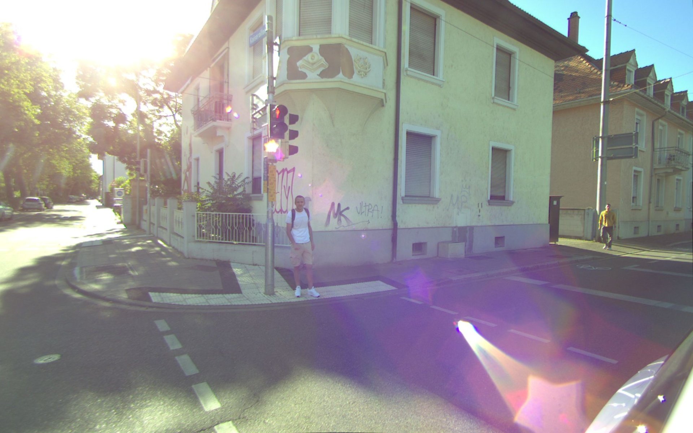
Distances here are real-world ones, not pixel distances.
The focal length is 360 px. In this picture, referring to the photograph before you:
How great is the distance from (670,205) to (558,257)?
19.4 m

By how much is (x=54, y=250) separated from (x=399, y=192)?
10479 mm

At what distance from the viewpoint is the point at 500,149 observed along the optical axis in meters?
12.5

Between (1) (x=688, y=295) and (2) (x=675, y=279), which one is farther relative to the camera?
(2) (x=675, y=279)

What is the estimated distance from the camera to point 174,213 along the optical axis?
11.6 metres

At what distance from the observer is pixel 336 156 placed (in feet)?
27.5

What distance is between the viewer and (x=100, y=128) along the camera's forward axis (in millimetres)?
19741

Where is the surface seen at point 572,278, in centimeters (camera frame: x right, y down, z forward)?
(524, 145, 815)

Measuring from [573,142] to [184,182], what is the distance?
2183 cm

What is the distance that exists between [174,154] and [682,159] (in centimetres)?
3364

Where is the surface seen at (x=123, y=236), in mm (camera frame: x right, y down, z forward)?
(-8711, 928, 14276)

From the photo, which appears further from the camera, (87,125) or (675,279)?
(87,125)

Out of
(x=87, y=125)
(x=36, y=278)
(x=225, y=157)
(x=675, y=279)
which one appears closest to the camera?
(x=36, y=278)

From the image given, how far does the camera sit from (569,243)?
48.3 feet

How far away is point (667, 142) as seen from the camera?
22937 mm

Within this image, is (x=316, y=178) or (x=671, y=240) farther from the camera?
(x=671, y=240)

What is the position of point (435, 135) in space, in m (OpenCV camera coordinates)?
(2.73, -2.15, 10.39)

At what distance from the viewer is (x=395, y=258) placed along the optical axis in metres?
9.37

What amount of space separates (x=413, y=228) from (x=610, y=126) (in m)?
12.7

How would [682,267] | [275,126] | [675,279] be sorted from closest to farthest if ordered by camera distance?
[275,126], [675,279], [682,267]

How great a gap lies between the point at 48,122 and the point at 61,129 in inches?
220

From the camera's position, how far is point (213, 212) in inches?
372

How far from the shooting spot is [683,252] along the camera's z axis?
44.6 ft
